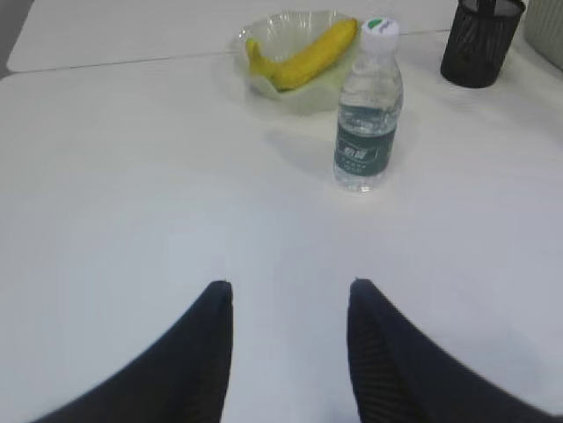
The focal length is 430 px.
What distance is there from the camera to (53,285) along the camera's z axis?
399mm

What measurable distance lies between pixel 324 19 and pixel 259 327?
1.541 feet

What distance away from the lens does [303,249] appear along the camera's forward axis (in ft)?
1.38

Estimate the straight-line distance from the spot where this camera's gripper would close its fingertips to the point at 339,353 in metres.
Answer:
0.25

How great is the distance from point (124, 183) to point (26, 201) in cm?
10.1

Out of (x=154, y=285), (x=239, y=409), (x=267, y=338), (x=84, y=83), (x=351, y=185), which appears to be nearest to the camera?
(x=239, y=409)

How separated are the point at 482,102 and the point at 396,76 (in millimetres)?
260

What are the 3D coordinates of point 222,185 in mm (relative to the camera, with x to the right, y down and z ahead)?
(-67, -13, 481)

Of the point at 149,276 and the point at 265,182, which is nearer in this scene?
the point at 149,276

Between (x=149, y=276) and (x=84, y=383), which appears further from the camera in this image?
(x=149, y=276)

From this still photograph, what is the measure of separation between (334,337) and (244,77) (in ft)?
1.13

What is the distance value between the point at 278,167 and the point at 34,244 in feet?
0.86

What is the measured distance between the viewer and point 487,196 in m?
0.47

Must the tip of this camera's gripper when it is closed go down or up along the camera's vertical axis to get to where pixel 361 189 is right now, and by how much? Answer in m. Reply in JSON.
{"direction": "up", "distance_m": 0.043}

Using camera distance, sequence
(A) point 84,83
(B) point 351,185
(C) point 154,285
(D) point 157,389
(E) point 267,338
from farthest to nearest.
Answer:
(A) point 84,83 → (B) point 351,185 → (C) point 154,285 → (E) point 267,338 → (D) point 157,389

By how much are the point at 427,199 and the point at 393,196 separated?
0.04 metres

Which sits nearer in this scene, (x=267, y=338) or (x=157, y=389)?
(x=157, y=389)

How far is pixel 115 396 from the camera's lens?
0.222 ft

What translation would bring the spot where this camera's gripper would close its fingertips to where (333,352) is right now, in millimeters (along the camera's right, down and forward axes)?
(39, 91, 234)

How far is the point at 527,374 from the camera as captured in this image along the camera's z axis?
1.121 feet

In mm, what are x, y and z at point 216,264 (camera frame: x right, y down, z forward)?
(-62, 64, 411)

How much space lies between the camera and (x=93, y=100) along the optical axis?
59.4 centimetres

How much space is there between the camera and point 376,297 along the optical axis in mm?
106

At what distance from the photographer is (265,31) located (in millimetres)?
631

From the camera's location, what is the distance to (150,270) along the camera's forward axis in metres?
0.41

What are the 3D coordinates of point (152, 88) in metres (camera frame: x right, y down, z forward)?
(-0.183, -0.153, 0.612)

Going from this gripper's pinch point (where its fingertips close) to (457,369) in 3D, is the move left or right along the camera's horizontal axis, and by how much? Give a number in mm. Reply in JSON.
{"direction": "right", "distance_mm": 28}
